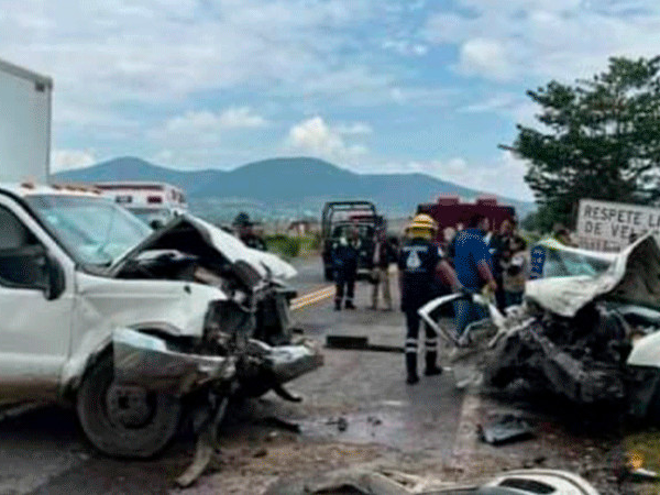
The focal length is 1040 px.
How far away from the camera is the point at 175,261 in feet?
24.9

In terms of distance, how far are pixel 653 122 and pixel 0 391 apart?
4841 centimetres

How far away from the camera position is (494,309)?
998 centimetres

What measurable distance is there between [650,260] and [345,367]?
12.8 ft

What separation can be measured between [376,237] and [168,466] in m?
16.9

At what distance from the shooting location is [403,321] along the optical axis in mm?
17914

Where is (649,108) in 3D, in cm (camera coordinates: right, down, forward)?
(1610, -701, 5237)

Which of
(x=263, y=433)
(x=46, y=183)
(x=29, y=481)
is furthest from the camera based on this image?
(x=46, y=183)

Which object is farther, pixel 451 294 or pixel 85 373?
pixel 451 294

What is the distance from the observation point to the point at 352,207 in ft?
93.9

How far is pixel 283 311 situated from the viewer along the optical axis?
8.44 metres

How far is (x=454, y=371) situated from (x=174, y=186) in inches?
517

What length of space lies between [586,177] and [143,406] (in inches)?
1891

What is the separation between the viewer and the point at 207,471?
6.83 m

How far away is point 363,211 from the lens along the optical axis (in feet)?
95.6

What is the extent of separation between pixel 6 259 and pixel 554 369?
438 centimetres

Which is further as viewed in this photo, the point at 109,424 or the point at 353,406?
the point at 353,406

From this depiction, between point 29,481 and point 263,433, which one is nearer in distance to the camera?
point 29,481

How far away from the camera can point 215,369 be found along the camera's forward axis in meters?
6.87

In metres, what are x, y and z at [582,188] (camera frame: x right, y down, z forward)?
(12.59, -2.93, 51.86)

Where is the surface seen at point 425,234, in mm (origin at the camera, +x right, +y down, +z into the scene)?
(992, -132, 10853)

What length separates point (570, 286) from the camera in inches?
350

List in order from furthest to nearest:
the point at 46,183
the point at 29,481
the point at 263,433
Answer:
the point at 46,183, the point at 263,433, the point at 29,481
